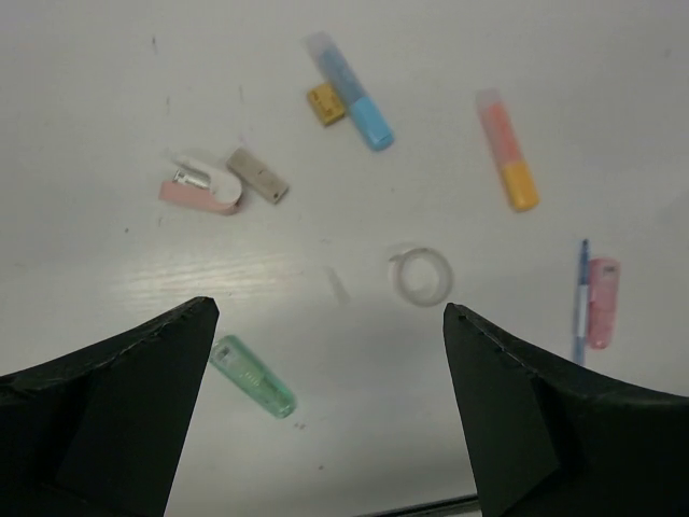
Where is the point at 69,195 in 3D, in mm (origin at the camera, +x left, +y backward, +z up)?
(231, -352, 56)

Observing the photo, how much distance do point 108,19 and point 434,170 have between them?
0.319m

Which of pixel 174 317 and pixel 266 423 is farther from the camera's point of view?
pixel 266 423

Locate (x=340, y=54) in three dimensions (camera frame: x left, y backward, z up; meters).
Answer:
(0.004, -0.384, 0.190)

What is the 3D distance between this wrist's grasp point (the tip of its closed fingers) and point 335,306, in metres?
0.223

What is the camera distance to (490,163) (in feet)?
1.311

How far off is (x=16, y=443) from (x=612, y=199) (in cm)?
47.7

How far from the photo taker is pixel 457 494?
372 mm

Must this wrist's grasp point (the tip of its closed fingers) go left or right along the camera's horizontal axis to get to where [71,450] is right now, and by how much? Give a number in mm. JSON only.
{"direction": "left", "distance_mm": 42}

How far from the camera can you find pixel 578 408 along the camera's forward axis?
0.064m

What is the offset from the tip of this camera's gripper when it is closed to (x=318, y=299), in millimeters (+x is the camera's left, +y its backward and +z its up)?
(17, -221, -16)

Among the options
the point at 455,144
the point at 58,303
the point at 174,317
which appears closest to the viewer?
the point at 174,317

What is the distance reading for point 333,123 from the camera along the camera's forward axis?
0.384 m

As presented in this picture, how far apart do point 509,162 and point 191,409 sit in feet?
1.158

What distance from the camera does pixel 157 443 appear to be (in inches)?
4.21

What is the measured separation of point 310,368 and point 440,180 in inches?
8.16

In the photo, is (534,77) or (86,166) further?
(534,77)

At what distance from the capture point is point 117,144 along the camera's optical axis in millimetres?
360

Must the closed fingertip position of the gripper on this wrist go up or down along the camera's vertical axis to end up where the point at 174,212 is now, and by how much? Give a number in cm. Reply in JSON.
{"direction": "up", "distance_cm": 5.9}

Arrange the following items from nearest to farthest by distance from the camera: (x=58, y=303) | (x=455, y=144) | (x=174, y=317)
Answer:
(x=174, y=317)
(x=58, y=303)
(x=455, y=144)

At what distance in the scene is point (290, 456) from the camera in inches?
14.07

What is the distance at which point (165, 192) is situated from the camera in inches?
13.51

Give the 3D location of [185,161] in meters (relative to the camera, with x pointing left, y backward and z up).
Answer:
(0.129, -0.341, 0.082)

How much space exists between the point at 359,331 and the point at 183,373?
25.8 cm

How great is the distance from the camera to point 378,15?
1.307 feet

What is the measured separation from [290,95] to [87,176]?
0.615 feet

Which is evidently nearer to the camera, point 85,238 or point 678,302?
point 85,238
